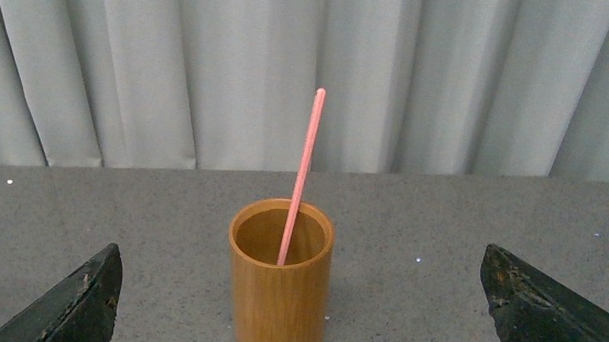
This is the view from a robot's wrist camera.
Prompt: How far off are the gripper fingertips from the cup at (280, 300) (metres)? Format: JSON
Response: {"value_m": 0.239}

